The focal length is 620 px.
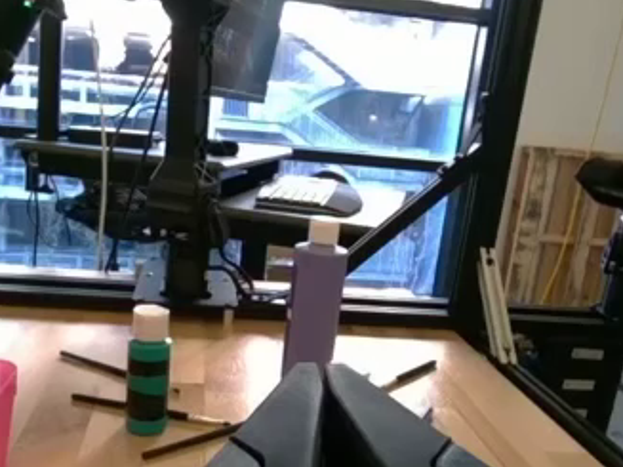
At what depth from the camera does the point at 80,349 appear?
2.000ft

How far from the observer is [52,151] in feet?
4.022

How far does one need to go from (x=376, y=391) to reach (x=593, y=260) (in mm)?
3792

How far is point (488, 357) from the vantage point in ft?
2.432

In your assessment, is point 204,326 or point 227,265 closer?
point 204,326

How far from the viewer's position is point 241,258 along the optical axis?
3.932 feet

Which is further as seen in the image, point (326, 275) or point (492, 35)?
point (492, 35)

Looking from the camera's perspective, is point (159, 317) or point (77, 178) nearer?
point (159, 317)

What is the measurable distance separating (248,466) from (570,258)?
3757 mm

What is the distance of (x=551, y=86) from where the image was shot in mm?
3270

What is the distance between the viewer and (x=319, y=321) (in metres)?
0.566

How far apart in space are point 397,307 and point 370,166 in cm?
272.5

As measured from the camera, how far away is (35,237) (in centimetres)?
310.9

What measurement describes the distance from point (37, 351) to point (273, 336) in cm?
26.2

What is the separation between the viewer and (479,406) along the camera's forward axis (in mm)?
597

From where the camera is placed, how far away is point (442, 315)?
0.819m

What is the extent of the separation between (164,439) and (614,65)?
3411 mm

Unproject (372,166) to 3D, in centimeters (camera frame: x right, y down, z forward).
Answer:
(32.8, -36.3, 350.5)

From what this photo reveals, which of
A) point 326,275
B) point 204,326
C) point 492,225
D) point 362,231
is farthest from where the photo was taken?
point 362,231

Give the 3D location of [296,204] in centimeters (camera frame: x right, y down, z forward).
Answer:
(-3.2, -5.3, 119.9)

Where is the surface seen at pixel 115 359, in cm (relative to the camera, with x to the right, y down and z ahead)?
(-19.8, 12.6, 59.9)

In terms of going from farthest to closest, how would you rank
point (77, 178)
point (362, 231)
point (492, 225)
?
point (77, 178), point (362, 231), point (492, 225)

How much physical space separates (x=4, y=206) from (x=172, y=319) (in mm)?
2747
